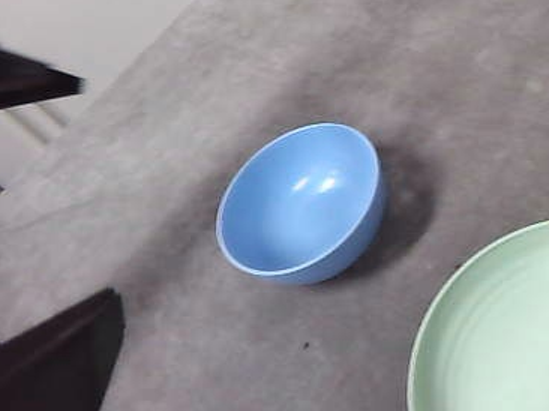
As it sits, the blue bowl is 6 cm tall.
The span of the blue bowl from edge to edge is 13 cm.
